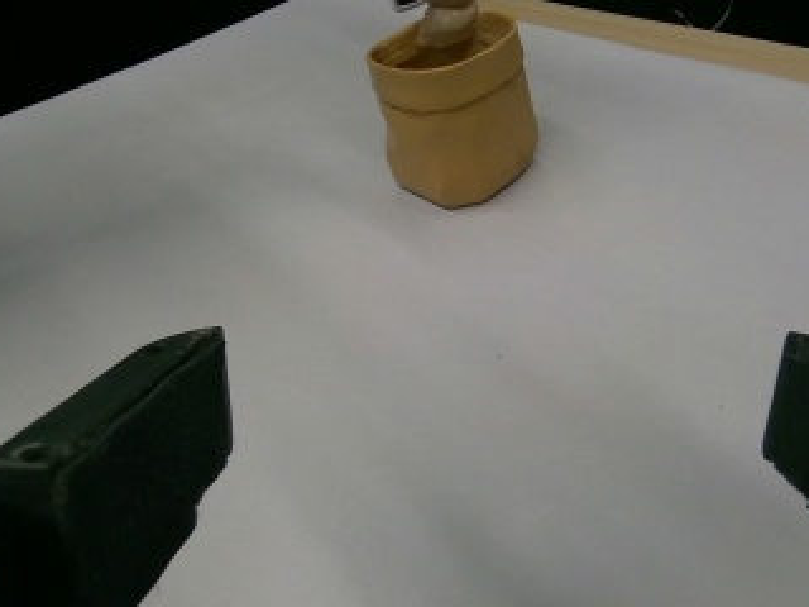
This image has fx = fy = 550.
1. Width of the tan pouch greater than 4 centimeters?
yes
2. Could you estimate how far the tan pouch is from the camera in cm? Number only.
25.3
